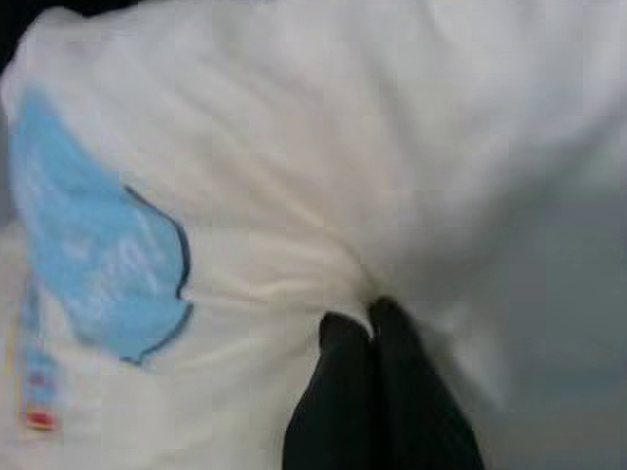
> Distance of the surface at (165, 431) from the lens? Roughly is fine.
14 centimetres
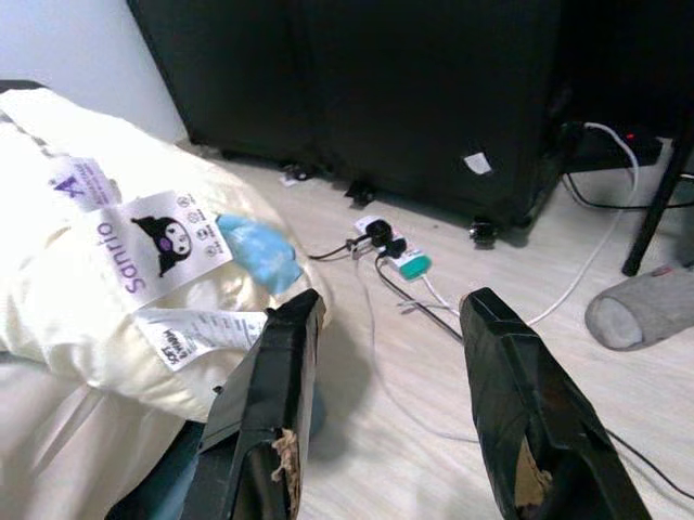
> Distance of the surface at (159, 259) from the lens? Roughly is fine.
26 centimetres
